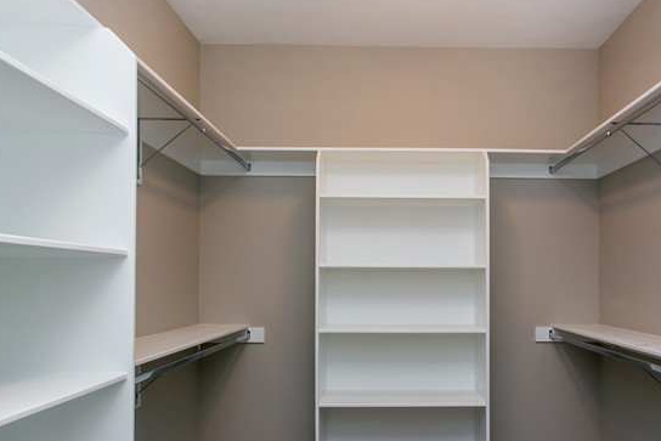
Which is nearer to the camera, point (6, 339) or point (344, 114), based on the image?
point (6, 339)

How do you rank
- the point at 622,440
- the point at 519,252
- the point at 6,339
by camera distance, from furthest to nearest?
the point at 519,252, the point at 622,440, the point at 6,339

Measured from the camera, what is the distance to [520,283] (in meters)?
2.92

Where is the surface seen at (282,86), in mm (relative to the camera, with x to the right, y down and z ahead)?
(-242, -720, 3140)

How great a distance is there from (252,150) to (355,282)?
0.87 metres

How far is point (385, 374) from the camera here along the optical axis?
2889 mm

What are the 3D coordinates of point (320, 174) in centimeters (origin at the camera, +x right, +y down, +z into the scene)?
(-4, -22, 273)

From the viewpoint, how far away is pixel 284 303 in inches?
120

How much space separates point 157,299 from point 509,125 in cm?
204

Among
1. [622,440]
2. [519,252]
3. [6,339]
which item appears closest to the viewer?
[6,339]

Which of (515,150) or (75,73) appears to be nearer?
(75,73)

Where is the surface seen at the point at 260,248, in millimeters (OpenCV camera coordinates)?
(-371, 168, 3089)

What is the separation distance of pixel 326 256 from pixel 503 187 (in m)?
1.06

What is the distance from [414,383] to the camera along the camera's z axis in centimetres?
286

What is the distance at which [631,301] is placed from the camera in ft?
8.06

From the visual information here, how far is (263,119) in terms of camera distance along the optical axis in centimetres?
313

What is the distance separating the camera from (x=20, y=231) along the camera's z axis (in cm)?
155

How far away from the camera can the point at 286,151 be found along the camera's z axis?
9.09ft

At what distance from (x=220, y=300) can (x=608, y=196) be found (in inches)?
86.5

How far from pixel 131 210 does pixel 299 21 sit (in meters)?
1.66

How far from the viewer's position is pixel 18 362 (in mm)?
1534

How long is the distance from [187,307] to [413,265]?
120cm
